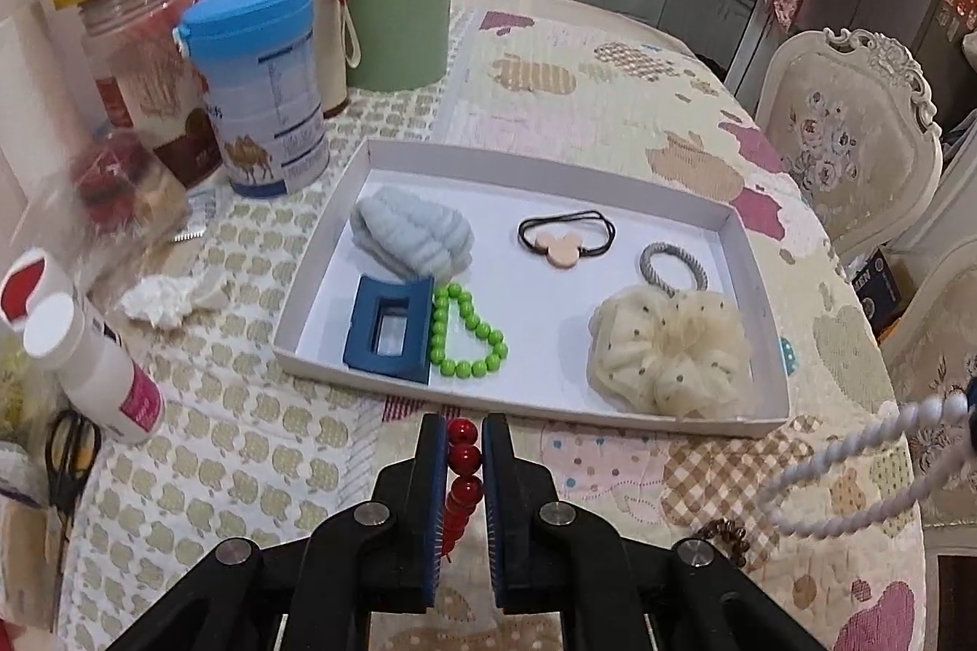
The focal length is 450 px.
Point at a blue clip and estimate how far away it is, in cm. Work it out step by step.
Location: (378, 298)
Edge pixels: (350, 326), (429, 331)
Size in pixels = √((429 − 350)² + (331 − 326)²) = 79 px
True size ≈ 4.7 cm
Depth = focal length × true size ÷ size in pixels = 450 × 4.7 ÷ 79 = 26.8 cm
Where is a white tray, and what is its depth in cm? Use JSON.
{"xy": [540, 304], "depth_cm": 31.0}
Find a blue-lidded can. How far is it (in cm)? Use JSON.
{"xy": [245, 38], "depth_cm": 23.5}
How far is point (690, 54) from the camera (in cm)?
65.9
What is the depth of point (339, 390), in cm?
26.6
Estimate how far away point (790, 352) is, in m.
0.308
